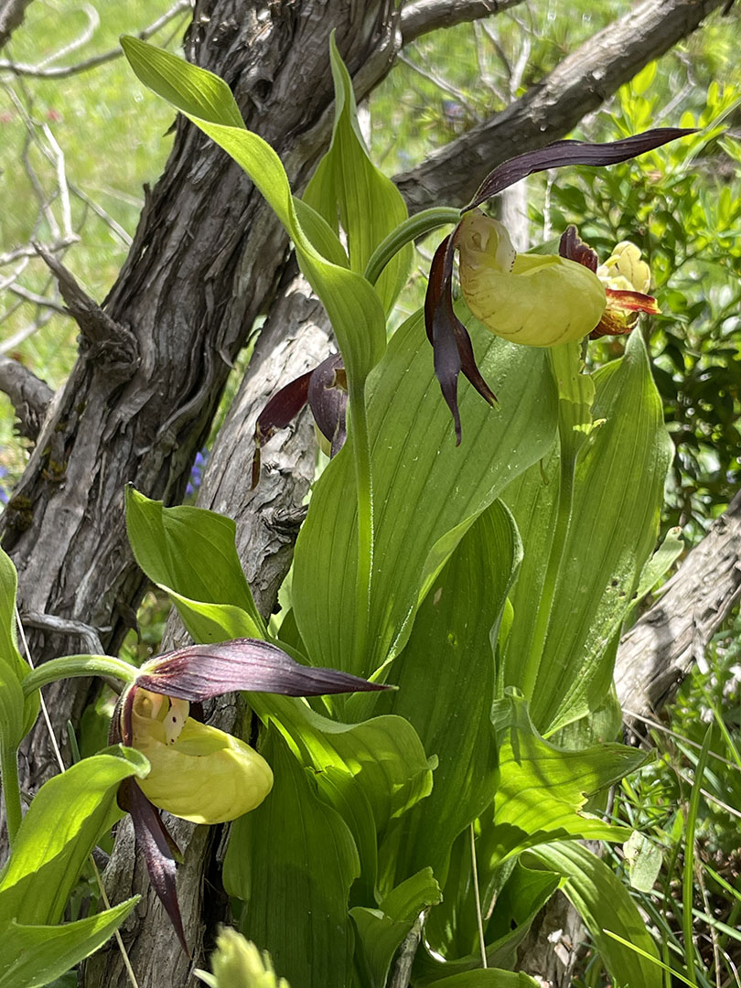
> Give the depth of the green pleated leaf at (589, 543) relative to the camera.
~0.298 m.
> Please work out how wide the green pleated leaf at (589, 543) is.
~0.030 m.
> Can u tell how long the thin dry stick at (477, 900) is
~0.027 m.
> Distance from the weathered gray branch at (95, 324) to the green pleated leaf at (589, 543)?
~0.158 m.
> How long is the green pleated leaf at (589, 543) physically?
~0.093 m.
